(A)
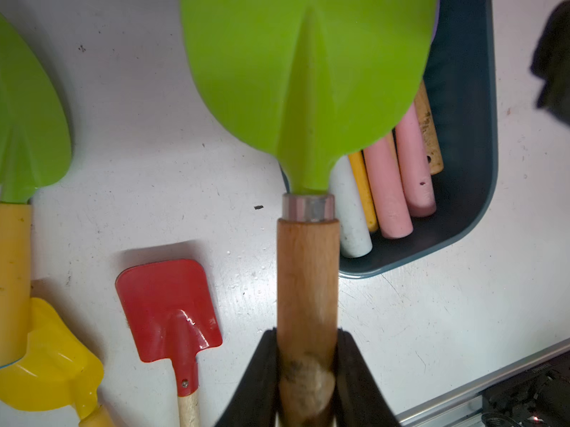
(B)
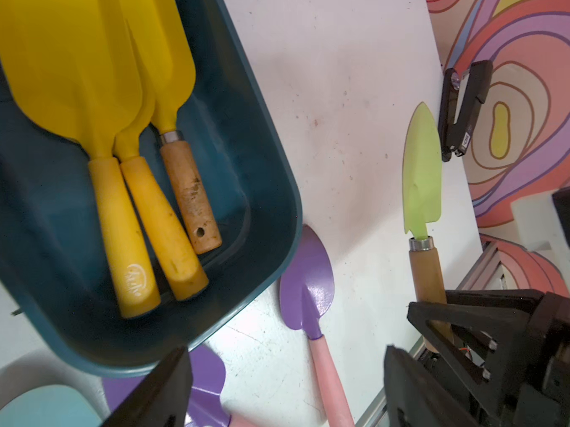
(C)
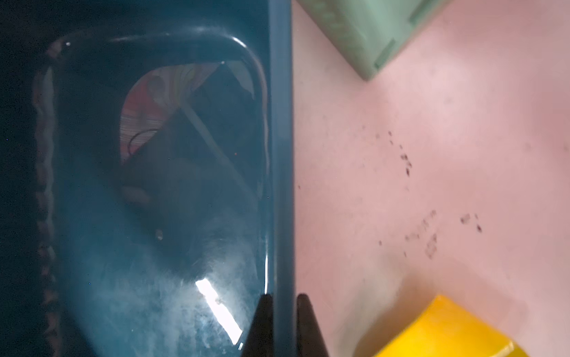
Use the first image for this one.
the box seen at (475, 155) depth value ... 183mm
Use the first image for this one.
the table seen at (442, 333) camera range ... 281mm
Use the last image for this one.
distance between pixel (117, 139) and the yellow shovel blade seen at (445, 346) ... 208mm
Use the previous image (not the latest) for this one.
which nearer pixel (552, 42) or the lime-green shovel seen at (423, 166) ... the lime-green shovel seen at (423, 166)
